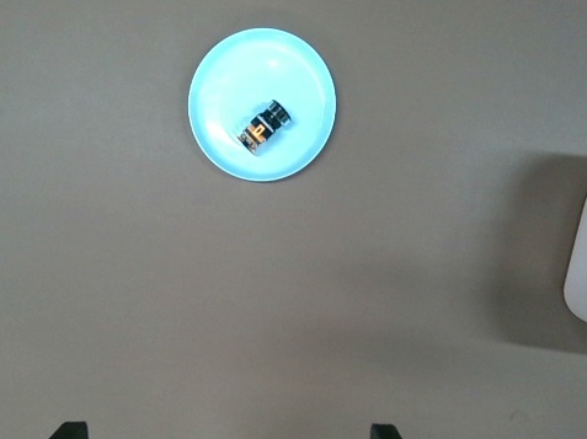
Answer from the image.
[request] Wider than 10 inches? I mean the light blue plate. Write 1 for yes and 0 for no.
[reply] 0
[request] Range to the light blue plate (inches)?
[reply] 23.7
